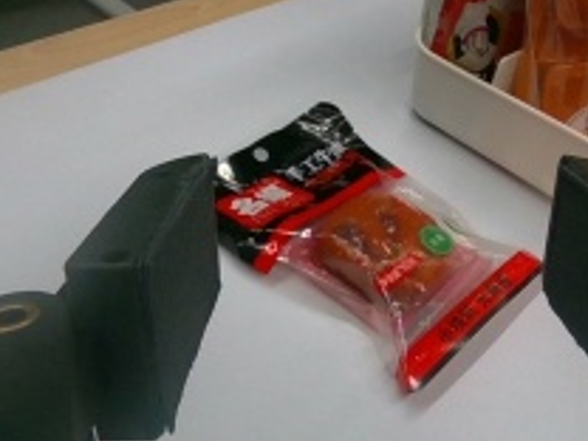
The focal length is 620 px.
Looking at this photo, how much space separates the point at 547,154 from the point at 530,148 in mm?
10

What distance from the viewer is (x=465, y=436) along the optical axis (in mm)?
235

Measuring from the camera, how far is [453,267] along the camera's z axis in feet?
0.923

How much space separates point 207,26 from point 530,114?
0.796 ft

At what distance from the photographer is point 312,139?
0.347 m

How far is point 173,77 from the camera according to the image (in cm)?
39.6

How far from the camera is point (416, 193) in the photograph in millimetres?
327

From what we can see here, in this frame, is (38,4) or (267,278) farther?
(38,4)

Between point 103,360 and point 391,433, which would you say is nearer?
point 103,360

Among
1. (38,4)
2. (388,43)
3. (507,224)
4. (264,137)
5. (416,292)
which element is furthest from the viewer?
(38,4)

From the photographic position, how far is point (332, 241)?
0.278 m

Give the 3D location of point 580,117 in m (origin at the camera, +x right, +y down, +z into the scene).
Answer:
(0.155, -0.056, 0.321)

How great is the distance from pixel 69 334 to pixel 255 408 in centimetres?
17.4

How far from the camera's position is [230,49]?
0.430 metres

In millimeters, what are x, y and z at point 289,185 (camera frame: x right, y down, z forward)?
(-2, -18, 321)

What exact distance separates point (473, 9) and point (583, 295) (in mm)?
284

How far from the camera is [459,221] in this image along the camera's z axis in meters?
0.316
